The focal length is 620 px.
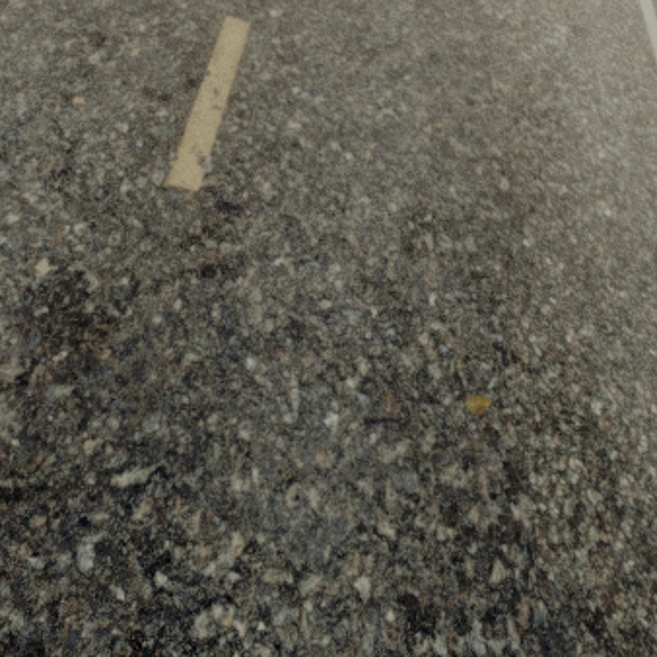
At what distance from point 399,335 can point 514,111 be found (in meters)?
2.18

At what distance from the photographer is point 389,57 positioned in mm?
4233

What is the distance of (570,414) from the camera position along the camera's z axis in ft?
11.4

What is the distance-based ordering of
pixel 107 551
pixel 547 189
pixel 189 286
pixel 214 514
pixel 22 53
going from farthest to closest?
pixel 547 189
pixel 22 53
pixel 189 286
pixel 214 514
pixel 107 551

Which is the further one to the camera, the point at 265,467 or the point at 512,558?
the point at 512,558

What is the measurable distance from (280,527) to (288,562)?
0.13m

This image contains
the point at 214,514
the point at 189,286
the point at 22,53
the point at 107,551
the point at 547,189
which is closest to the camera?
the point at 107,551

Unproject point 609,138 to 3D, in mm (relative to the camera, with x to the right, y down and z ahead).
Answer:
(2075, -1432, 4662)

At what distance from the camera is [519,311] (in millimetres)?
3644

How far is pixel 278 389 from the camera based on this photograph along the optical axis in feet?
9.70

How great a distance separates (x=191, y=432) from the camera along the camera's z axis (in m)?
2.74

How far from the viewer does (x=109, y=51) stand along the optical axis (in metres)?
3.49

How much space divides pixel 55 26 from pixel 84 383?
7.52 feet

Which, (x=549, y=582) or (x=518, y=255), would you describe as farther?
(x=518, y=255)

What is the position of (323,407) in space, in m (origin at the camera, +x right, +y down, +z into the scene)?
(-0.03, 0.35, 2.99)

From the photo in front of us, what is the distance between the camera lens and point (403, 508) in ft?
9.61

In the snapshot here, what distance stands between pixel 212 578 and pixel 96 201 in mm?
1836

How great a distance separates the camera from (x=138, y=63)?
11.5 feet

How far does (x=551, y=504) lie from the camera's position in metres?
3.20

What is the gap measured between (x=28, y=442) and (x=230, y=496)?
85 cm

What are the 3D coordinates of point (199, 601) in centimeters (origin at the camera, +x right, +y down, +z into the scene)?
(-50, 102, 251)

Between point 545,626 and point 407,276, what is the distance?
66.6 inches
